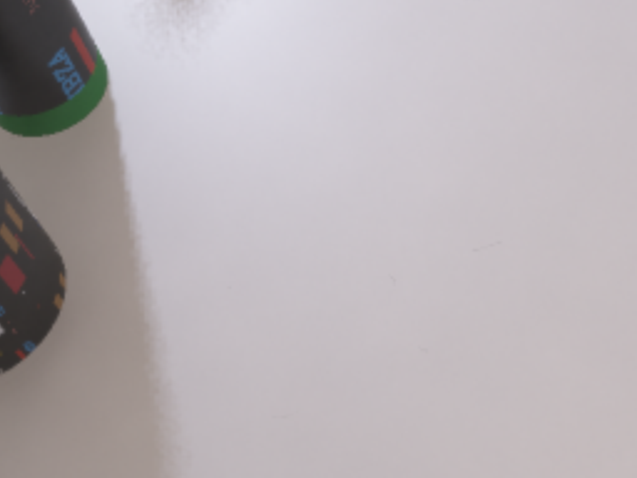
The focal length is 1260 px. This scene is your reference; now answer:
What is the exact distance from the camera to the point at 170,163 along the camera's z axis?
0.582m

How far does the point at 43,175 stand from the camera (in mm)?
593

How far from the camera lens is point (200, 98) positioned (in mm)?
600

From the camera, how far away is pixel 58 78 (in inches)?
22.96

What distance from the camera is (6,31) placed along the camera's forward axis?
552 mm

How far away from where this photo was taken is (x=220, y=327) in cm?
52.9
